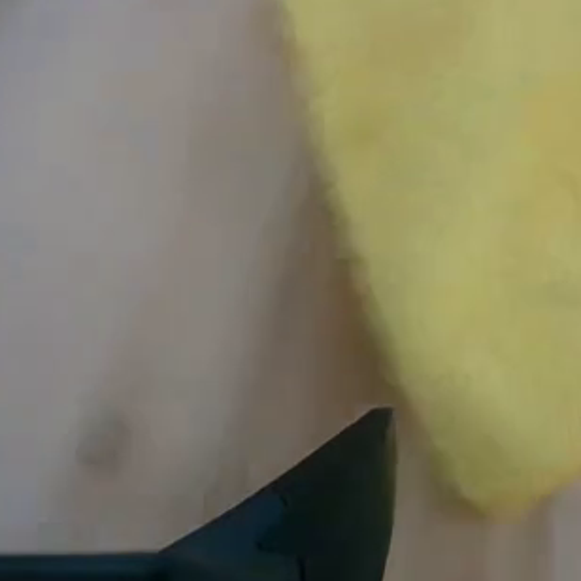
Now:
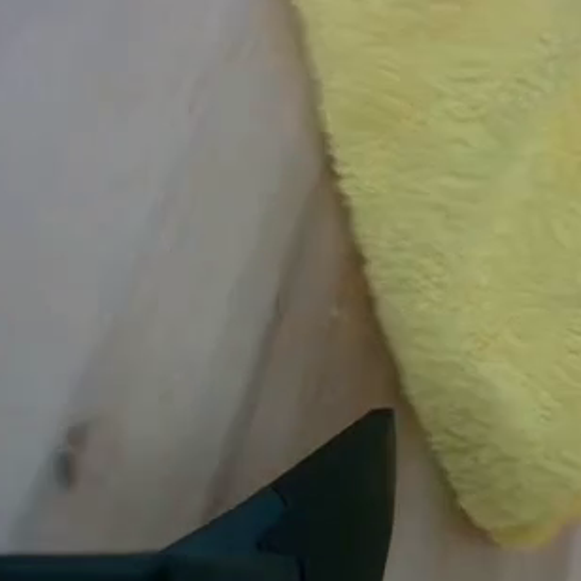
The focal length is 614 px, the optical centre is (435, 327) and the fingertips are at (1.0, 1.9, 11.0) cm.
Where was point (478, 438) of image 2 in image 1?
[463, 419]
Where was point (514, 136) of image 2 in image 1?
[488, 145]
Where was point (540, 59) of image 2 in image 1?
[511, 72]
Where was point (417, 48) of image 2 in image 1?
[399, 67]
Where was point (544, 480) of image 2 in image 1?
[525, 454]
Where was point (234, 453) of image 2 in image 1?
[247, 429]
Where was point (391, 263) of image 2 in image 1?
[378, 265]
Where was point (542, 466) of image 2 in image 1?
[523, 442]
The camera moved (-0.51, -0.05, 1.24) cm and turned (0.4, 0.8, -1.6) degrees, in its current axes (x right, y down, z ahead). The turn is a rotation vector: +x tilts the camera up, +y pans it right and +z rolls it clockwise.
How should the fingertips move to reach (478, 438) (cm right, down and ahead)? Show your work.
In image 1: (463, 419)
Lens distortion: small
Without the rotation = (463, 419) rotated by (-0.4, -0.8, 1.6) degrees = (452, 424)
Shift in x = 452 - 478 = -26 px
Pixels from centre = 452 - 435 = 17 px
Depth = (focal length * move right - pixels from centre * move ahead) / shift = (614 * (-0.51) - 17 * 1.24) / (-26) = (-313.14 - 21.08) / (-26) = -334.22 / (-26) = 12.9 cm
Right of the camera = (x - centre x) * depth / focal length = (478 - 435) * 12.9 / 614 = 0.9 cm
Down from the camera = (y - centre y) * depth / focal length = (438 - 327) * 12.9 / 614 = 2.3 cm
Offset = (right, down, depth) - fingertips = (0.9, 2.3, 12.9) - (1.0, 1.9, 11.0) = (-0.1, 0.4, 1.9) cm
If I closed now, would that point be between the fingertips? no
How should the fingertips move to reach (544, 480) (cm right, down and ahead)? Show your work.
In image 1: (525, 454)
Lens distortion: small
Without the rotation = (525, 454) rotated by (-0.4, -0.8, 1.6) degrees = (513, 461)
Shift in x = 513 - 544 = -31 px
Pixels from centre = 513 - 435 = 78 px
Depth = (focal length * move right - pixels from centre * move ahead) / shift = (614 * (-0.51) - 78 * 1.24) / (-31) = (-313.14 - 96.72) / (-31) = -409.86 / (-31) = 13.2 cm
Right of the camera = (x - centre x) * depth / focal length = (544 - 435) * 13.2 / 614 = 2.3 cm
Down from the camera = (y - centre y) * depth / focal length = (480 - 327) * 13.2 / 614 = 3.3 cm
Offset = (right, down, depth) - fingertips = (2.3, 3.3, 13.2) - (1.0, 1.9, 11.0) = (1.3, 1.4, 2.2) cm
If I closed now, would that point be between the fingertips? no
